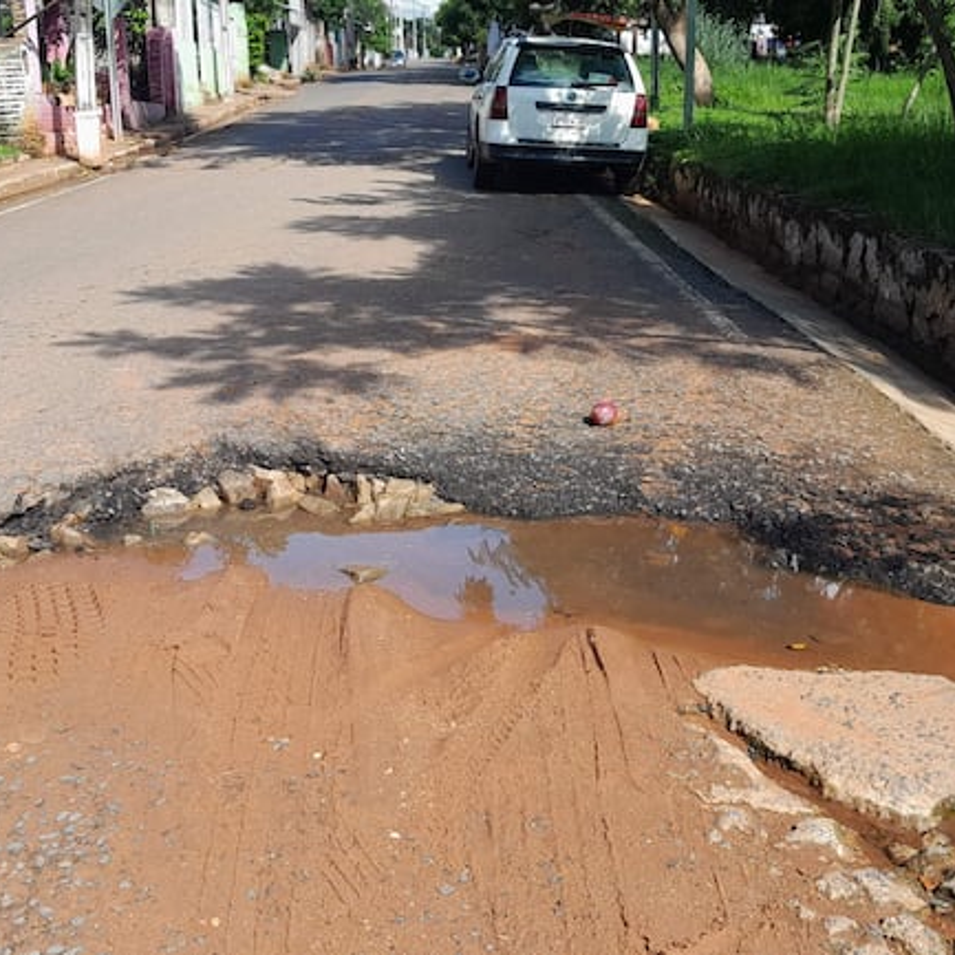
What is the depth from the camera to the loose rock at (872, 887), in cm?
260.2
